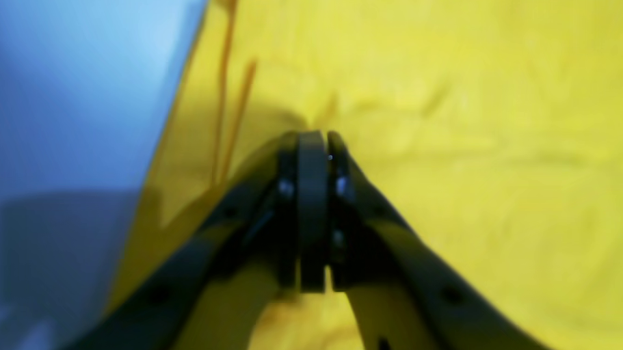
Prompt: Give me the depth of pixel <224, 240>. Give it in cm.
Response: 7.5

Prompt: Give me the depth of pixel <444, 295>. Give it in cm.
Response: 6.4

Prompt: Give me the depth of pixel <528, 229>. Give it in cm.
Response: 14.1

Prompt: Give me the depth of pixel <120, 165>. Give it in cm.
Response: 12.2

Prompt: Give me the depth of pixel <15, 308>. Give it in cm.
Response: 12.0

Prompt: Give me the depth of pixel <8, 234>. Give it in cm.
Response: 12.0

